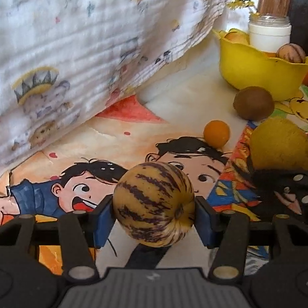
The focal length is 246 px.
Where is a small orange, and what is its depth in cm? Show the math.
Position in the image: (216, 133)
Edge pixels: (204, 127), (228, 140)
Apparent span = sqrt((228 - 204)^2 + (140 - 127)^2) = 27 px
Physical span: about 3.2 cm
Depth = focal length * physical span / apparent span = 246 * 3.2 / 27 = 29.2 cm
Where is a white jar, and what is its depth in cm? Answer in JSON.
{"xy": [269, 32], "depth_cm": 35.8}
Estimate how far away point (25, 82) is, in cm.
13.3
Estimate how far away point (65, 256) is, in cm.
6.5
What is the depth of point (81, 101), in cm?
19.6
